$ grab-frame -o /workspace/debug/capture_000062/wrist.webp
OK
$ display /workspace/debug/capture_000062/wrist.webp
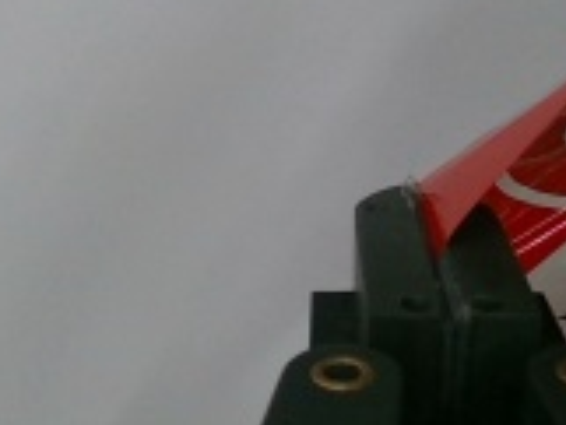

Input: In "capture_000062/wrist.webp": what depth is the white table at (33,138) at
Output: 213 mm
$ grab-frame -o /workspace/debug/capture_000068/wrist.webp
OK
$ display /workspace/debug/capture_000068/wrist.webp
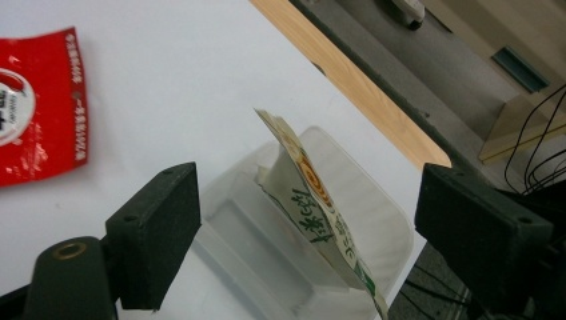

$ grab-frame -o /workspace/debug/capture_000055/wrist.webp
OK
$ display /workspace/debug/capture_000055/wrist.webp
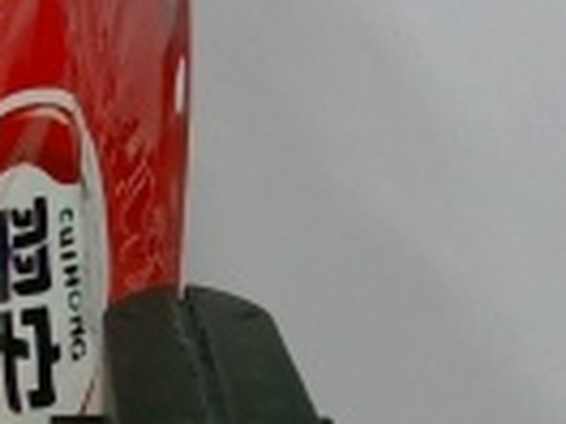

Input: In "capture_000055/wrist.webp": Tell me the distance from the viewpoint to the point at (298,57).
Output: 226 mm
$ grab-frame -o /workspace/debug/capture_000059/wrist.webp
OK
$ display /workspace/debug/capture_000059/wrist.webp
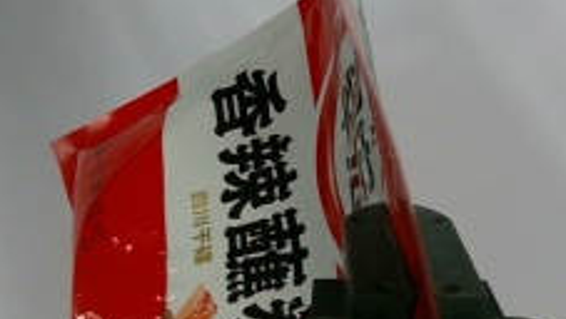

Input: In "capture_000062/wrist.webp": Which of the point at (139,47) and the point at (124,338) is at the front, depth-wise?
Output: the point at (124,338)
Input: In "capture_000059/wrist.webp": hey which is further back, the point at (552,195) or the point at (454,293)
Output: the point at (552,195)
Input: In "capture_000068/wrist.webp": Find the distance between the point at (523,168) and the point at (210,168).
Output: 1658 mm
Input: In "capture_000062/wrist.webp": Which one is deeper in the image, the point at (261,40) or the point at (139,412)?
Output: the point at (261,40)
